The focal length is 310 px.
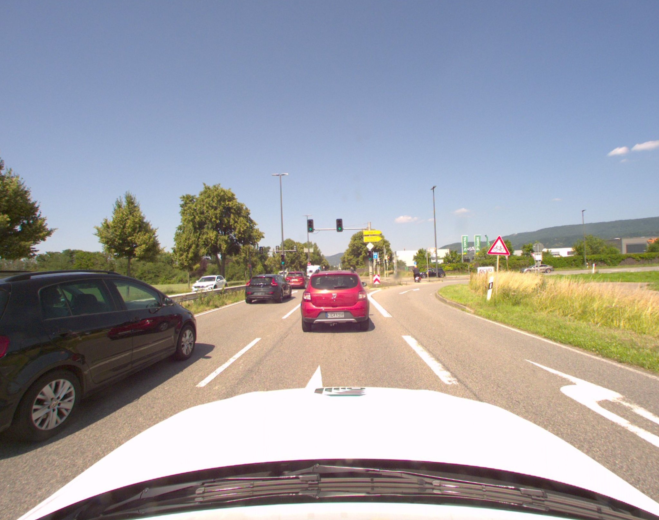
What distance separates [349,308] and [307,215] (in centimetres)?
5400

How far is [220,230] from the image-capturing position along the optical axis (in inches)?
2146

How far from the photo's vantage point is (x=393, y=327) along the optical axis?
811 cm

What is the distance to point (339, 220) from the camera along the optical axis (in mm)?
33788

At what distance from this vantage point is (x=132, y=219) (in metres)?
30.7

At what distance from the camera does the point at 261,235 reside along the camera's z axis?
54755 millimetres

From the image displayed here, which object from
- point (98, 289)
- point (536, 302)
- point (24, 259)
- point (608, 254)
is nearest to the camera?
point (98, 289)

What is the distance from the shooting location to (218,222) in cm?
5025

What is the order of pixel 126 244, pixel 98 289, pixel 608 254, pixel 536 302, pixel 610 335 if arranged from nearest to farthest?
pixel 98 289
pixel 610 335
pixel 536 302
pixel 126 244
pixel 608 254

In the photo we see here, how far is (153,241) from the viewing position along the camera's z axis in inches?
1266

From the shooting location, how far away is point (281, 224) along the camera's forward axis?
34610 mm

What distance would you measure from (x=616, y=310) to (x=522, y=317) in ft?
6.87

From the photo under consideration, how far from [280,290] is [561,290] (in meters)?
11.5

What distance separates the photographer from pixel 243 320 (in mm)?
10000

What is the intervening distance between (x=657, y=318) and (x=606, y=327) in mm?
1012

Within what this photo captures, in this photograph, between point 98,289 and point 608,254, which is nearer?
point 98,289

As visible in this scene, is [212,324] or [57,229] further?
[57,229]

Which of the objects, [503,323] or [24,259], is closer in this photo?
[503,323]

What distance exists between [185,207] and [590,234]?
3514 inches

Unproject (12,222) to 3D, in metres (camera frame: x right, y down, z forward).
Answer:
(-20.27, -2.35, 20.47)

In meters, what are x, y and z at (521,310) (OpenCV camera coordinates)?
(6.25, 1.63, 10.02)

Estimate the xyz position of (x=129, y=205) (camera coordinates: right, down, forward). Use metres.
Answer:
(-19.58, -5.24, 31.18)

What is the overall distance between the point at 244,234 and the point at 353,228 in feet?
83.3
